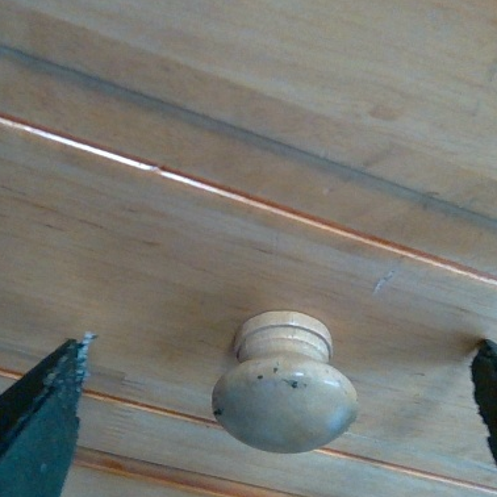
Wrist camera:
| the round pale knob width estimate | 2.3 centimeters. |
